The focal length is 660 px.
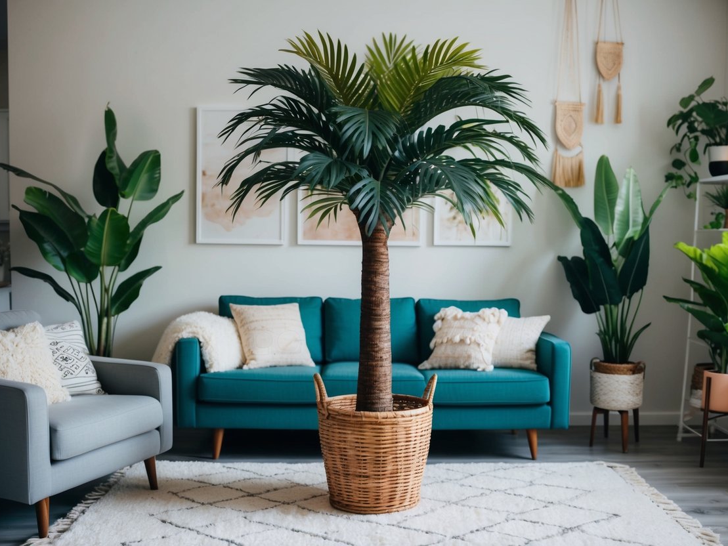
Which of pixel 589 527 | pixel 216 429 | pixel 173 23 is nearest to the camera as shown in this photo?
pixel 589 527

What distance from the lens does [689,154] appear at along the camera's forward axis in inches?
166

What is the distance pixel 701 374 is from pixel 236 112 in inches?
127

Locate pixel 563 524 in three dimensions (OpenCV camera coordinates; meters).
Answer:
(0.82, 1.03, 2.69)

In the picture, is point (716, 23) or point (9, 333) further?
point (716, 23)

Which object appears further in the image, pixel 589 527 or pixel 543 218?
pixel 543 218

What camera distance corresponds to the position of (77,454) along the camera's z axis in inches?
104

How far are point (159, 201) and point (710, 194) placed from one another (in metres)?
3.51

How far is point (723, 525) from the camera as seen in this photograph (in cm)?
273

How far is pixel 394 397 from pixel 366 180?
1051mm

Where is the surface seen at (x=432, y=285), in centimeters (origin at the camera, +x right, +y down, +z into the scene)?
(46, 8, 437)

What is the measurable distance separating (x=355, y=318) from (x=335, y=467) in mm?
1388

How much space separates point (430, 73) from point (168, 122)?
220 centimetres

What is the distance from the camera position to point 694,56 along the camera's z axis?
4.36 meters

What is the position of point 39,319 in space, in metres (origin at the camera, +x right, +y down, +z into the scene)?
(-1.65, 0.24, 3.40)

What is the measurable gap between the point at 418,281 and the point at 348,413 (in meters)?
1.82

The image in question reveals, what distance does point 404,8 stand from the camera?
4.27 meters

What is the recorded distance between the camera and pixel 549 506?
2884 millimetres

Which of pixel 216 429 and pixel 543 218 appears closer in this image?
pixel 216 429

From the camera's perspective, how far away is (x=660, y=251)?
441cm

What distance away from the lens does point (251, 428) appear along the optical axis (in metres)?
3.53

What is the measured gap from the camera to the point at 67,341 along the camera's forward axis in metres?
3.24

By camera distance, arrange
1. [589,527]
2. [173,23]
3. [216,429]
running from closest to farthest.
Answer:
1. [589,527]
2. [216,429]
3. [173,23]
